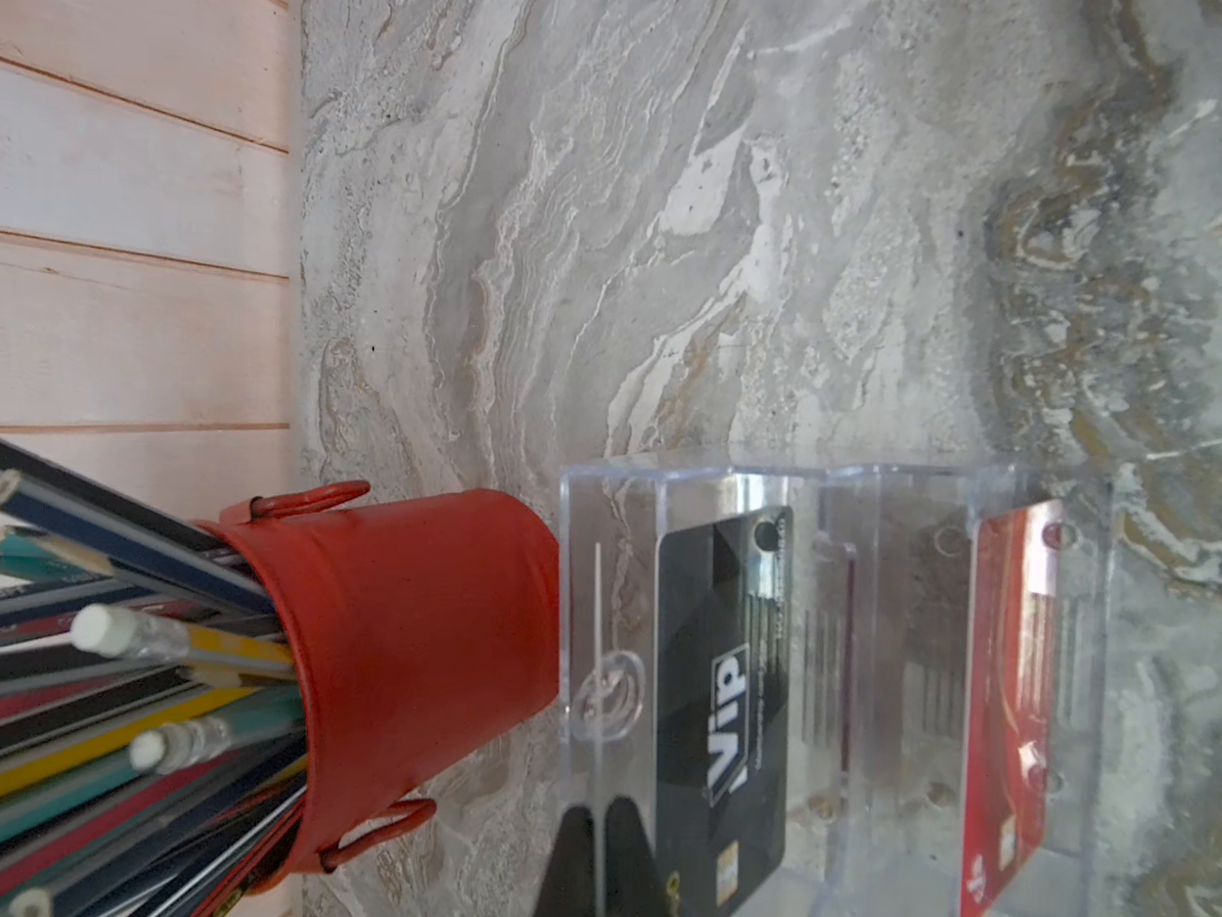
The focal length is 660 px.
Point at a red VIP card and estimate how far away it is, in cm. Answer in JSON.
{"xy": [1018, 538], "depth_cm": 15.0}
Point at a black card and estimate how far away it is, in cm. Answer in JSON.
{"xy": [725, 568], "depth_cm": 13.9}
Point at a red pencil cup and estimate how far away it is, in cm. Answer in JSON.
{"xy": [412, 592], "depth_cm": 19.4}
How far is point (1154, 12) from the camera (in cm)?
15.5
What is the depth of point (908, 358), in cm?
18.7
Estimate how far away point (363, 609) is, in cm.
17.8
